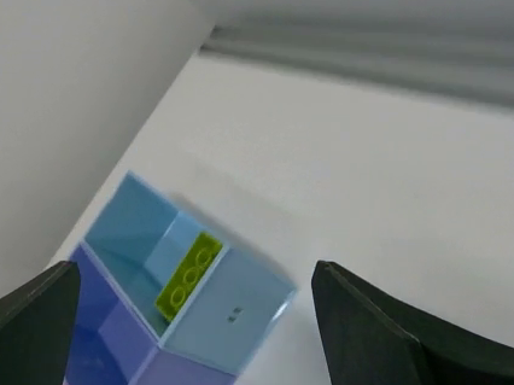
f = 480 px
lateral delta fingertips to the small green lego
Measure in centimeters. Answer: right: 0.4
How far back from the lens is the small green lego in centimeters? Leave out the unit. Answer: 33.2
